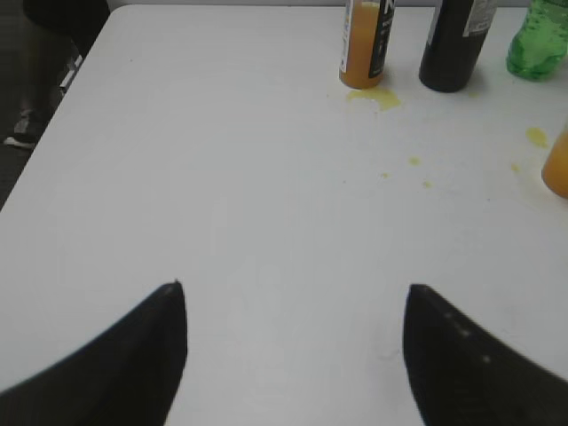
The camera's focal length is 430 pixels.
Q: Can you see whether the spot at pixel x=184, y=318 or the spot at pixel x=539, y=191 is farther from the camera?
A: the spot at pixel x=539, y=191
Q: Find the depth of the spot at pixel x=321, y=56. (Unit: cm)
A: 51.6 centimeters
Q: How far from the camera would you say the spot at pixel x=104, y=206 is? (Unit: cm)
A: 37.4 centimeters
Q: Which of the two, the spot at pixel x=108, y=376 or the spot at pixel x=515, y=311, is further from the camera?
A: the spot at pixel x=515, y=311
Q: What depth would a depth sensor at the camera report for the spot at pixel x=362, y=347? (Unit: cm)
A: 29.8 centimeters
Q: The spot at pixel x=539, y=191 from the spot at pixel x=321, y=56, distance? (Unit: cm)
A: 27.5 centimeters
